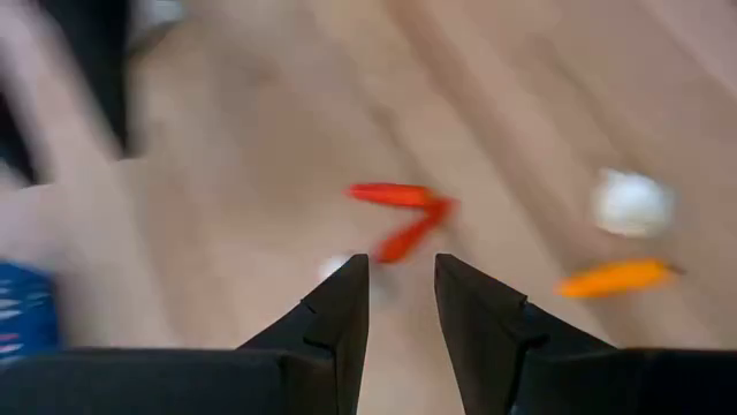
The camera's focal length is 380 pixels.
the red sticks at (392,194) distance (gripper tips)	12.0 cm
